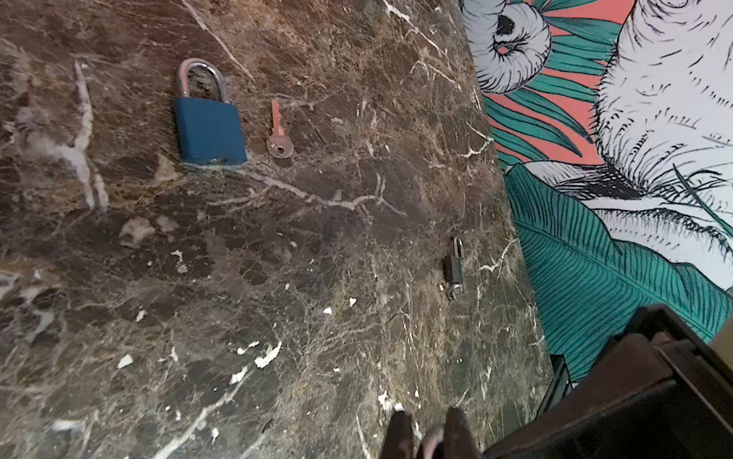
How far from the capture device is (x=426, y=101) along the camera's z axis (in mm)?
530

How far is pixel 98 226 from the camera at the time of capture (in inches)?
8.73

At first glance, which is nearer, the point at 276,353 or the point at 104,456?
the point at 104,456

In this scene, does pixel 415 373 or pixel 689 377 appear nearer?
pixel 689 377

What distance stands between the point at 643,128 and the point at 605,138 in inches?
2.49

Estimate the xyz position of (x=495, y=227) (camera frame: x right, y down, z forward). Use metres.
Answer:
(0.209, -0.003, 0.630)

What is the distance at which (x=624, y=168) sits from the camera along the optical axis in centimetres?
65.0

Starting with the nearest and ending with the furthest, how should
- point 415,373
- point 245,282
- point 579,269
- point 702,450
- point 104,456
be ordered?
point 702,450 < point 104,456 < point 245,282 < point 415,373 < point 579,269

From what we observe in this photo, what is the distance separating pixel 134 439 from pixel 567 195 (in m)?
0.711

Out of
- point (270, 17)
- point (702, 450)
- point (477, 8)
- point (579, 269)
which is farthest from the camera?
point (477, 8)

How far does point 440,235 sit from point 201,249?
290mm

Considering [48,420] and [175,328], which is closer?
[48,420]

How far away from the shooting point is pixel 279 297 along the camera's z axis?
0.961ft

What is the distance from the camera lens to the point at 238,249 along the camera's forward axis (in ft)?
0.906

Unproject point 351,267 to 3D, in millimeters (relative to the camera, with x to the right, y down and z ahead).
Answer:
(-9, 29, 352)

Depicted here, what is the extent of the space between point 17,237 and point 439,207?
0.382 m

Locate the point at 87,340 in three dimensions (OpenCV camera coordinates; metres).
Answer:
(-0.121, 0.045, 0.211)

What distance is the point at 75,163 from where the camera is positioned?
0.220 m

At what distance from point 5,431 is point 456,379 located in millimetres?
356

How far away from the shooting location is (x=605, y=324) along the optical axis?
70.2 centimetres

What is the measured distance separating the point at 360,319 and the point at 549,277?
544mm

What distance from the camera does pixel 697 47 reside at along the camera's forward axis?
56.2cm

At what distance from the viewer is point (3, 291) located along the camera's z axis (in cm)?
19.3
